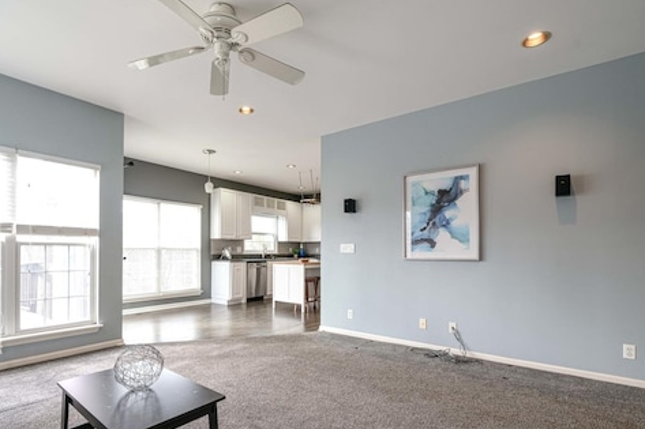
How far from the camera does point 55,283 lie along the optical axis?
3.15m

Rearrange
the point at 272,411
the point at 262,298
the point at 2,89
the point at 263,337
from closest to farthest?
the point at 272,411 → the point at 2,89 → the point at 263,337 → the point at 262,298

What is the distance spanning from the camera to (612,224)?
299 cm

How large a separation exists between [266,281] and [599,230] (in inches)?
234

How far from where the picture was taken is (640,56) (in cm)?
300

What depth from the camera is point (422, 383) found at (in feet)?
8.92

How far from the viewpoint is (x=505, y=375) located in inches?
116

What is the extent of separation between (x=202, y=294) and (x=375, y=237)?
4307mm

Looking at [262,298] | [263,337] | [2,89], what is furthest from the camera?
[262,298]

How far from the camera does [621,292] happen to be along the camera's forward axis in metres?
2.90

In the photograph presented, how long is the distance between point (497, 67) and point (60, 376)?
15.3 feet

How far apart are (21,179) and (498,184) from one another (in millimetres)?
4676

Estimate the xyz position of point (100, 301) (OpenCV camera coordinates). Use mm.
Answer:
(-2499, 983, 3401)

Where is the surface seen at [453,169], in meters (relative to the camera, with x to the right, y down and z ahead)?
(1.37, -0.46, 3.70)

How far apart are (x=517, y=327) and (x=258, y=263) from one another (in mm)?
5270

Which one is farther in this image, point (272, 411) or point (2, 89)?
point (2, 89)

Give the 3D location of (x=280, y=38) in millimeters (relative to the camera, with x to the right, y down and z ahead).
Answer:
(-332, -1284, 2544)

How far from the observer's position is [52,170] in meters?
3.19

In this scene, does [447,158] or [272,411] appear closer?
[272,411]

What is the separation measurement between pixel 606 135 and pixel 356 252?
8.50 ft

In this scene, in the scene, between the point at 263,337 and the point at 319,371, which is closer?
the point at 319,371

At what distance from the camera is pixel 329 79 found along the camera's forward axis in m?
3.21

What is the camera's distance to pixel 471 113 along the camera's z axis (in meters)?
3.69
